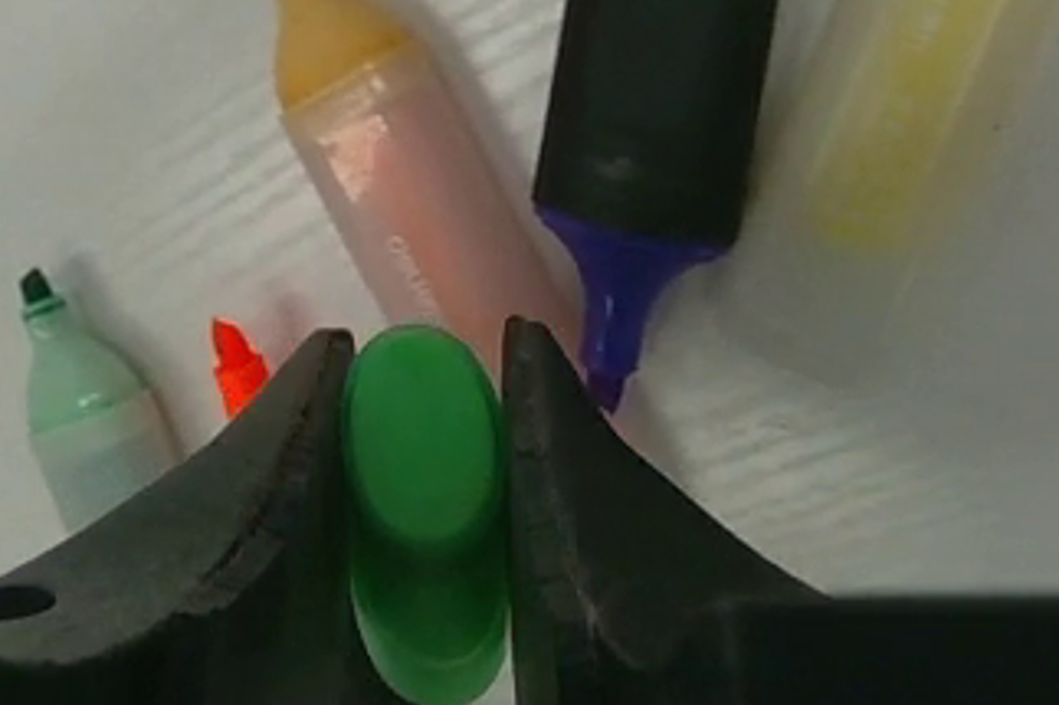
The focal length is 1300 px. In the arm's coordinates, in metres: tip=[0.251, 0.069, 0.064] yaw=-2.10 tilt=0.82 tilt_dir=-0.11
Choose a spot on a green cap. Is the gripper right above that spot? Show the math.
Green cap: at (418, 404)
Going straight down, the gripper lands at: (535, 302)
Gap right in the picture ≈ 0.008 m, after correcting for the viewing angle (in raw pixels, the point is left of the landing spot)
Gap up in the picture ≈ 0.002 m
Picture right, in the arm's axes = (cos(yaw), sin(yaw)) = (cos(-2.10), sin(-2.10)) = (-0.505, -0.863)
Picture up, in the arm's axes = (-sin(yaw), cos(yaw)) = (0.863, -0.505)
Move = gap right · picture right + gap up · picture up = 0.008 · (-0.505, -0.863) + 0.002 · (0.863, -0.505) = (-0.002, -0.008) m
New position = tip + move = (0.251, 0.069) + (-0.002, -0.008) = (0.249, 0.061) m
Distance to move = √((-0.002)² + (-0.008)²) = 0.008 m
Lined up (within 0.02 m)? 0.008 < 0.02, so yes
